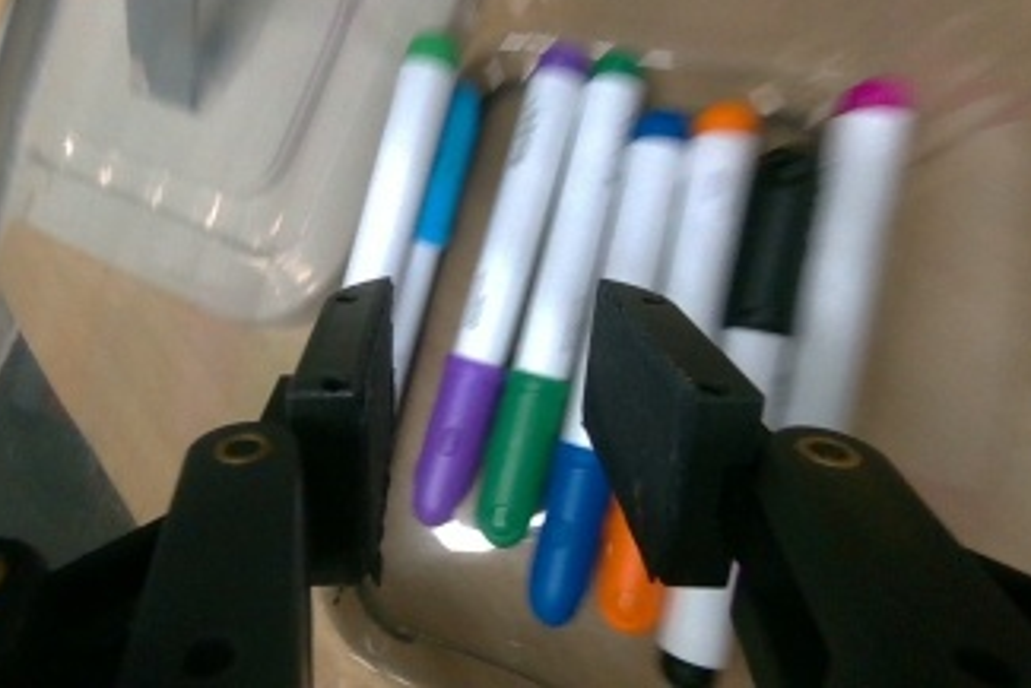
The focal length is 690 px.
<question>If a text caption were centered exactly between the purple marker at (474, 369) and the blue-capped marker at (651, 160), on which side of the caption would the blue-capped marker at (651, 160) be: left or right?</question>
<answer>right</answer>
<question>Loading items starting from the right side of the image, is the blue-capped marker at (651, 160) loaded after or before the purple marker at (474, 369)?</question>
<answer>before</answer>
